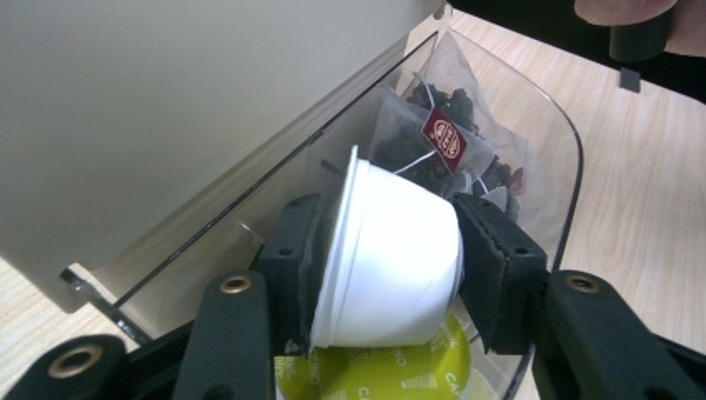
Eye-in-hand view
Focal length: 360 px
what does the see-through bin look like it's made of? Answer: it looks like it's made of clear plastic.
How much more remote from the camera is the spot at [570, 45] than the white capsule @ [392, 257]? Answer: Approx. 0.379 m.
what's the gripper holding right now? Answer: it's holding a white capsule between its black fingers.
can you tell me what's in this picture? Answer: a black gripper holds a white capsule over a clear bin with a yellow-green capsule and some tea bags in it, next to a pale wood-look surface.
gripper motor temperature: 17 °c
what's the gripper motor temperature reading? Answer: 17 °c
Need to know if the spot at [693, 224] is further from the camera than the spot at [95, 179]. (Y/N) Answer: Y.
